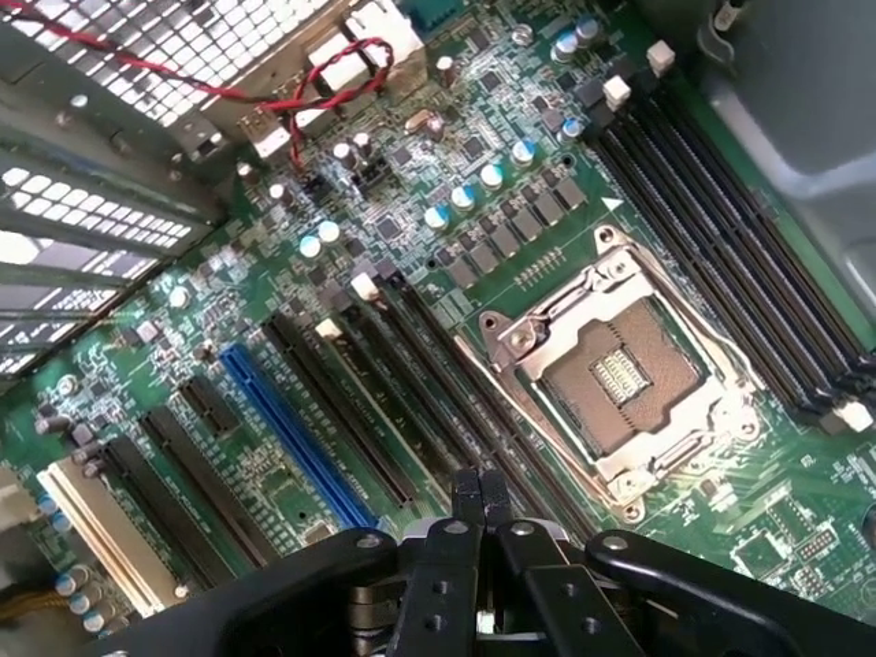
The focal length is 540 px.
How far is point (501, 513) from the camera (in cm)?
12.7
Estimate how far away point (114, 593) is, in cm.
21.7
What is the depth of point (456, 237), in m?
0.212
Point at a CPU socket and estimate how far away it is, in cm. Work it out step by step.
Position in the image: (624, 377)
Endpoints: (549, 435), (692, 309)
Span in the image = √((692 − 549)² + (435 − 309)²) = 191 px
Physical span ≈ 7.4 cm
Depth = focal length × physical span / span in the image = 540 × 7.4 / 191 = 20.9 cm
